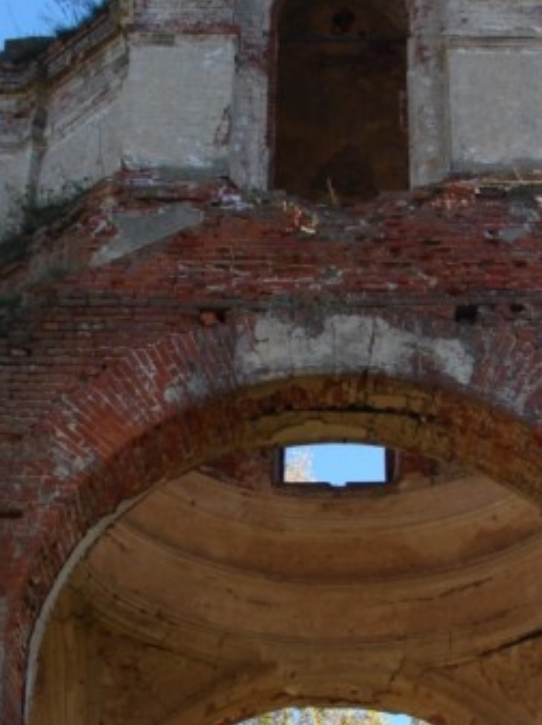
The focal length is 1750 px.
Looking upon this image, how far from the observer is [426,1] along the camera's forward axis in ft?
39.2

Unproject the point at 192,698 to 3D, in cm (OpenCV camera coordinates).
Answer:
(-61, 262, 1358)

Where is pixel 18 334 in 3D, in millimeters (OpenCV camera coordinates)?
(-1397, -153, 9726)

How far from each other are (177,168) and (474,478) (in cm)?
371

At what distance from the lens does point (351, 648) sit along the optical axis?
44.6ft

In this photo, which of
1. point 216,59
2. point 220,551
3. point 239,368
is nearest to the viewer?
point 239,368

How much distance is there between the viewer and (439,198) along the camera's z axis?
10.4 m

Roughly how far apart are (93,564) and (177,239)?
3650 mm

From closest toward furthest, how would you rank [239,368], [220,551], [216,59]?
[239,368] → [216,59] → [220,551]

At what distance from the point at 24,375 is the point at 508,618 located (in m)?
5.36

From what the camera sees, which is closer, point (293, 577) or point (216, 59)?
point (216, 59)

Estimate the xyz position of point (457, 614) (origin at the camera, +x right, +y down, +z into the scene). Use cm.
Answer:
(145, 196, 1355)

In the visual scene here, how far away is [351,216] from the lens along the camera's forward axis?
10.4 metres

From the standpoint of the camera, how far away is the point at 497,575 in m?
13.4

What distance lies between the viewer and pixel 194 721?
13535 millimetres

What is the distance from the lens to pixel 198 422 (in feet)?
31.7

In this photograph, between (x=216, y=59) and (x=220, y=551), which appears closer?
(x=216, y=59)

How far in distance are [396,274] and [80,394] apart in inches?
77.0

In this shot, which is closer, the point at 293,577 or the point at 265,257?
the point at 265,257

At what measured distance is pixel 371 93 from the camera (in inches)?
558

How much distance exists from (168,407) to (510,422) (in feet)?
6.09

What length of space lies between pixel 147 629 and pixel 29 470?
447cm

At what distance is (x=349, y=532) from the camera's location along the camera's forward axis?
44.0ft
